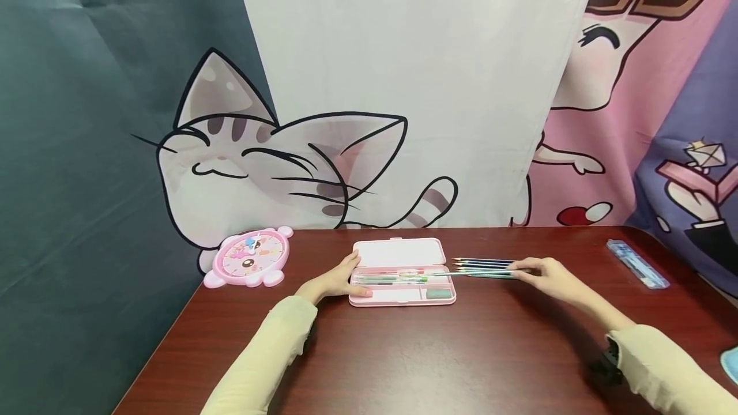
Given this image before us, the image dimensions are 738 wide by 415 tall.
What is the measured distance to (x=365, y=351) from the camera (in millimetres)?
442

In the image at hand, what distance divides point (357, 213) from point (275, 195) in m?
0.201

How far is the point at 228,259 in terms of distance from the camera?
0.614m

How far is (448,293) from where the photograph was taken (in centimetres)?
50.8

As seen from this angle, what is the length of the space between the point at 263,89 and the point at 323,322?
0.481 meters

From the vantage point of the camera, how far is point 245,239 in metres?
0.668

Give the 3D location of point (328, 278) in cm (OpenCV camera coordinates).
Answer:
(-7.6, 14.0, 48.4)

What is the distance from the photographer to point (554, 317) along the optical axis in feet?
1.547

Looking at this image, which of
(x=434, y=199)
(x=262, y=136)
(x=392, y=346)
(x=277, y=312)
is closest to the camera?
(x=277, y=312)

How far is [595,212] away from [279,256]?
0.748 meters

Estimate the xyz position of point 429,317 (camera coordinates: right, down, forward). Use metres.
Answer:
(0.106, 0.218, 0.482)

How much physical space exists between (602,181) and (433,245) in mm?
392

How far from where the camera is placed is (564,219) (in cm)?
64.2

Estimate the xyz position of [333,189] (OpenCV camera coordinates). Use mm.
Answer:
(-87, -47, 626)

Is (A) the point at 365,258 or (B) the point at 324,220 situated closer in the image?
(A) the point at 365,258

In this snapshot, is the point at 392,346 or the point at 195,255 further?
the point at 195,255

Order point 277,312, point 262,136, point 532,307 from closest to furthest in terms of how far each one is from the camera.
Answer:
point 277,312
point 532,307
point 262,136

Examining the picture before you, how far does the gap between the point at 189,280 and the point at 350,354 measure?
1.234ft

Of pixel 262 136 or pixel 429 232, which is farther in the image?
pixel 429 232

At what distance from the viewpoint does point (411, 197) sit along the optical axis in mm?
621

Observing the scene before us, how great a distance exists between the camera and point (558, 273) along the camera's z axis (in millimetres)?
427

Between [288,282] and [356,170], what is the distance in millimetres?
303

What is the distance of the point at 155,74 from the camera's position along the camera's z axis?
0.479 meters
